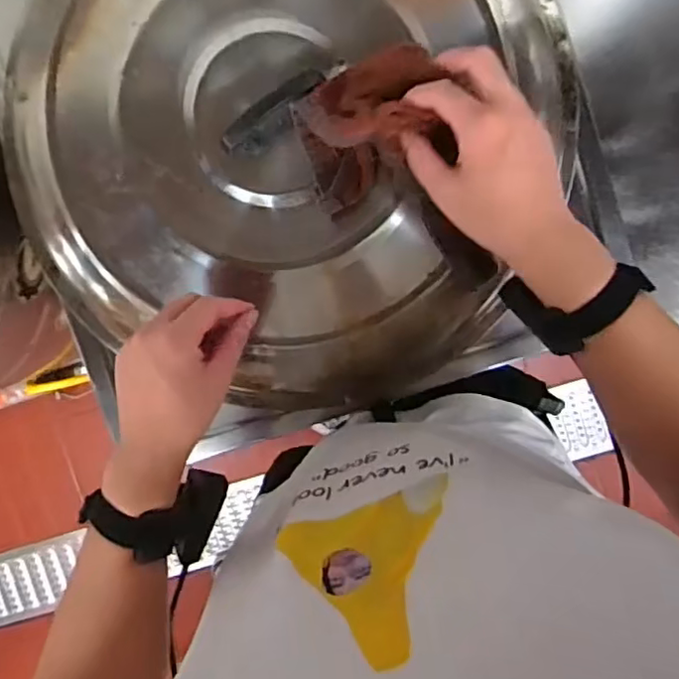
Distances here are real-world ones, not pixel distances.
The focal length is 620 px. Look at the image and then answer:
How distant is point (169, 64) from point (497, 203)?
11.74 inches

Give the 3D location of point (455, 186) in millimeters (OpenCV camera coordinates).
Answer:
(80, -106, 427)

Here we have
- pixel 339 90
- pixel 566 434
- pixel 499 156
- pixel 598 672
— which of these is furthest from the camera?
pixel 566 434

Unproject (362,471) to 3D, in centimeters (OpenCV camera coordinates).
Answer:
(1.8, 10.2, 47.9)

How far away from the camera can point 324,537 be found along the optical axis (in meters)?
0.413

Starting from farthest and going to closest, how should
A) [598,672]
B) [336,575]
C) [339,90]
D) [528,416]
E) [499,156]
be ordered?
[528,416] > [339,90] > [499,156] > [336,575] > [598,672]

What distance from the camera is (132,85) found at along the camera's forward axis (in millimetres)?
527

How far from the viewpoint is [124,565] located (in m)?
0.437

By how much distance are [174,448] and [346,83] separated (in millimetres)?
313

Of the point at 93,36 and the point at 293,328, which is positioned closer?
the point at 93,36

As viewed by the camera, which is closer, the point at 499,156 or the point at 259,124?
the point at 499,156

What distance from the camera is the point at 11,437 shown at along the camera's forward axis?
5.570 feet

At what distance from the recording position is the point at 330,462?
50.9 centimetres

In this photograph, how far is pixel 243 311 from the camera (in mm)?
494

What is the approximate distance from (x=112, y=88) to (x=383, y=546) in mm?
435

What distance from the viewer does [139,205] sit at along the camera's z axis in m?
0.544

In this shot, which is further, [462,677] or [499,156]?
[499,156]

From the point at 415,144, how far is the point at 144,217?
0.826 ft

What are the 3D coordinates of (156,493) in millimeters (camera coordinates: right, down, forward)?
(-132, 112, 447)

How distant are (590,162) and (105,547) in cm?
60.9

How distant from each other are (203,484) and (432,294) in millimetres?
252

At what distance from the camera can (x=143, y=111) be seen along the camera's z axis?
53.0cm

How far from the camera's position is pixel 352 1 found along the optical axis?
1.605 ft
